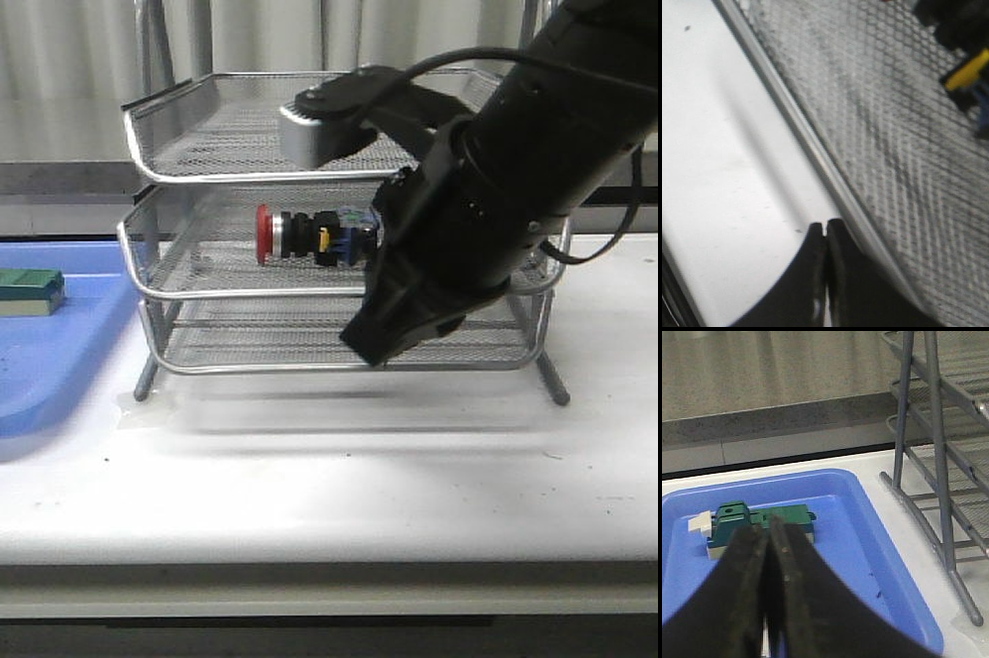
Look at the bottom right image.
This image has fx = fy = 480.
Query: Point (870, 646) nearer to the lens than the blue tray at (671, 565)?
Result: Yes.
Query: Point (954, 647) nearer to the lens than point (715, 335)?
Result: Yes.
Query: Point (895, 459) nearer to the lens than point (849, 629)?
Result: No.
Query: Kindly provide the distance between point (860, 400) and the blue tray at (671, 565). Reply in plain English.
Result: 35.8 cm or so.
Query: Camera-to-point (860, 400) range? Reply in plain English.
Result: Somewhere near 71.5 cm.
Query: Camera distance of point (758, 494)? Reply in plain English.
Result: Approximately 63.7 cm.
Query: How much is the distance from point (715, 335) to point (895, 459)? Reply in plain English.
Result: approx 75.9 cm
